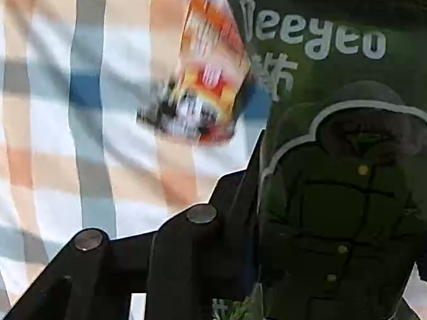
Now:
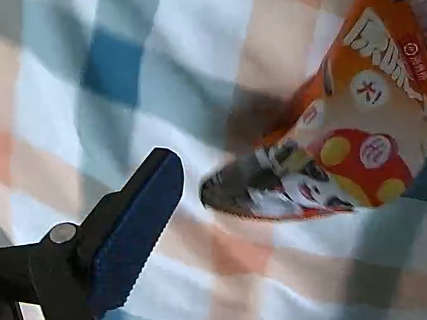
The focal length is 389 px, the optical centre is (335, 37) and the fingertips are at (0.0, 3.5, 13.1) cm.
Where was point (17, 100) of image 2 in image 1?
[31, 128]
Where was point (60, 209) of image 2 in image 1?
[68, 190]
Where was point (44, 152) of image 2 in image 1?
[52, 154]
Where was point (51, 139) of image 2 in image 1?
[55, 144]
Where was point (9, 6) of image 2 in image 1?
[16, 74]
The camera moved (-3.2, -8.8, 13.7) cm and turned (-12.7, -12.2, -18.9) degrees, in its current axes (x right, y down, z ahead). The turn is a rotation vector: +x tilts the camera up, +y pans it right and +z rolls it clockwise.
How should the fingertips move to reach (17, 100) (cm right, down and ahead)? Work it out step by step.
Same point in image 1: (31, 128)
Lens distortion: too large to triangulate
Depth by eye ≈ 14.1 cm
Right of the camera ≈ -15.6 cm
Down from the camera ≈ 3.1 cm
Offset = (right, down, depth) - fingertips = (-15.6, 3.1, 14.1) - (0.0, 3.5, 13.1) = (-15.6, -0.4, 1.0) cm
Between the fingers? no
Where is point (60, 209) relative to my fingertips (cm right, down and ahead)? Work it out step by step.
Same point in image 1: (68, 190)
Lens distortion: too large to triangulate
Depth by eye ≈ 14.4 cm
Right of the camera ≈ -13.7 cm
Down from the camera ≈ 8.6 cm
Offset = (right, down, depth) - fingertips = (-13.7, 8.6, 14.4) - (0.0, 3.5, 13.1) = (-13.7, 5.1, 1.3) cm
Between the fingers? no
